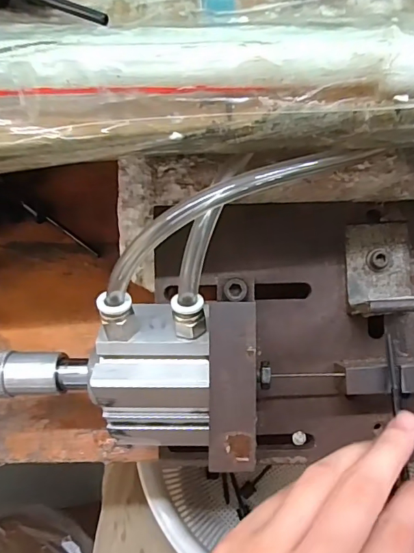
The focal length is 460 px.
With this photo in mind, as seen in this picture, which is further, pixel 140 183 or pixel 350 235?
pixel 140 183

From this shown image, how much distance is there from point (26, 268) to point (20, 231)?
0.028 meters

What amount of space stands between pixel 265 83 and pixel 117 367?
128 mm

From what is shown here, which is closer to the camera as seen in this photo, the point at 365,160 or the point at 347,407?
the point at 347,407

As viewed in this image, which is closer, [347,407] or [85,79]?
[85,79]

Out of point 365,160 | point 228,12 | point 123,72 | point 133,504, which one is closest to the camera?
point 123,72

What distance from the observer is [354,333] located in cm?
25.0

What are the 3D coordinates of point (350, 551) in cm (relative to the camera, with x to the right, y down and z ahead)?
(5.0, 9.6, 14.6)

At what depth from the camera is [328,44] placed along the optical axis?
16.8 cm

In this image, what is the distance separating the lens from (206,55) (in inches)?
6.73

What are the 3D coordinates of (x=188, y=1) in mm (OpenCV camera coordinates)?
(-7, -114, 207)

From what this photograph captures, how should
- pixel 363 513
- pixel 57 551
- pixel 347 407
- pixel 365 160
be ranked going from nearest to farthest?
pixel 363 513 → pixel 347 407 → pixel 365 160 → pixel 57 551

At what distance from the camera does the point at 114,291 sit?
0.195 meters

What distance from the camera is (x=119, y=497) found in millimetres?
466

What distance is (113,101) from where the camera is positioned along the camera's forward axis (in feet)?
0.586

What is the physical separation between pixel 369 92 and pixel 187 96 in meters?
0.068

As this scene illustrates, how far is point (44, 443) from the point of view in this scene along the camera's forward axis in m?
0.280

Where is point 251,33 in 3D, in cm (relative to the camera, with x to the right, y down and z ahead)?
(1.7, -8.6, 17.2)

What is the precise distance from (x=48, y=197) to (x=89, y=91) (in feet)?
0.589

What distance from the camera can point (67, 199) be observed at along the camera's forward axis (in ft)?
1.125

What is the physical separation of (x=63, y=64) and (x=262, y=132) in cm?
7.6

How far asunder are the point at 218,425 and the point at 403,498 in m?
0.081

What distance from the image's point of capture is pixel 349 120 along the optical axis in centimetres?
17.7
